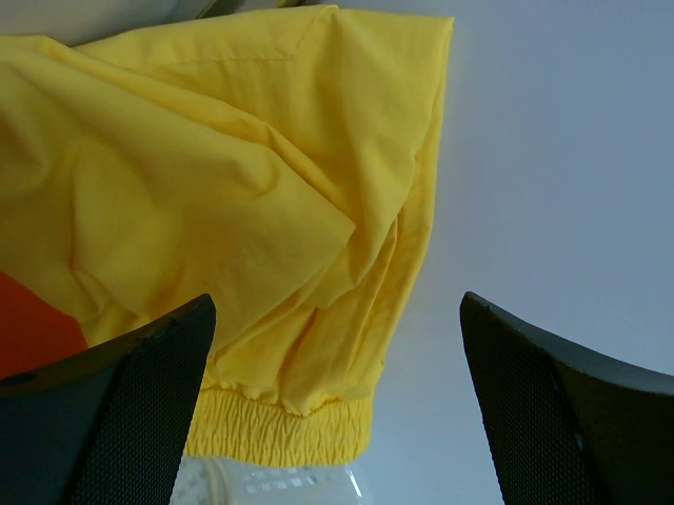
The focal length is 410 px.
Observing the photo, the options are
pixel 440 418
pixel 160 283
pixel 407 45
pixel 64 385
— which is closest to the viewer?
pixel 64 385

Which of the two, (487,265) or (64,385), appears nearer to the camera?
(64,385)

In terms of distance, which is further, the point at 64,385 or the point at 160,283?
the point at 160,283

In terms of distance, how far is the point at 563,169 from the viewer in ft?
0.542

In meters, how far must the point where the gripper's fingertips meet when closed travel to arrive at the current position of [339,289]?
0.043

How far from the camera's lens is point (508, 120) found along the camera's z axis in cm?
16.6

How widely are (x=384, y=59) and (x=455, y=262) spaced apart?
10.2 centimetres

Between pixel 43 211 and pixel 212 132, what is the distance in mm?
78

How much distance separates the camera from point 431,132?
17.2 centimetres

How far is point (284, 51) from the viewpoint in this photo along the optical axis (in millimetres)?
157

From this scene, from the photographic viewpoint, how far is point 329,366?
8.09 inches

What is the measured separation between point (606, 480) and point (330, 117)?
5.69 inches

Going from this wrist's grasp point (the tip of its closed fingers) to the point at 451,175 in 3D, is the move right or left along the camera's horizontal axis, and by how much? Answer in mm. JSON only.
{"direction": "right", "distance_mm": 54}

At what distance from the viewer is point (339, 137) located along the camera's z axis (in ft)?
0.554

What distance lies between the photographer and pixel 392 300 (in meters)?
0.202

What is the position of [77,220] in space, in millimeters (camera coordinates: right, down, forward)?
(-106, -13, 167)

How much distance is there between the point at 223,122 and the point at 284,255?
0.197 ft

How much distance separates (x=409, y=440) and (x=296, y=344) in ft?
0.440

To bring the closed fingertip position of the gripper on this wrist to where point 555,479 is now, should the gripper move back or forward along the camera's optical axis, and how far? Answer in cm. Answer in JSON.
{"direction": "back", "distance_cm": 6.3}

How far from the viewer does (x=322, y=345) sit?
0.205 m

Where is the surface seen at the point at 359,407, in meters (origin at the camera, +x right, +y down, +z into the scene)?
(0.013, 0.092, 0.242)

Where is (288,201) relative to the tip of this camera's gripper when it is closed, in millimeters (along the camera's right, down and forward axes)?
(-18, -38, 16)

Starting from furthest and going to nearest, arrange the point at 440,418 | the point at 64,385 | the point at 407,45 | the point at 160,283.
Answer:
the point at 440,418 → the point at 160,283 → the point at 407,45 → the point at 64,385

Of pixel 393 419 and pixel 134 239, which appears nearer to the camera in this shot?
pixel 134 239

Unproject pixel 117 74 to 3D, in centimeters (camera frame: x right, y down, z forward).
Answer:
(-8.2, -6.6, 15.2)

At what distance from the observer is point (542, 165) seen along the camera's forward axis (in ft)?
0.551

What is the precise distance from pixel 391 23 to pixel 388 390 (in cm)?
21.1
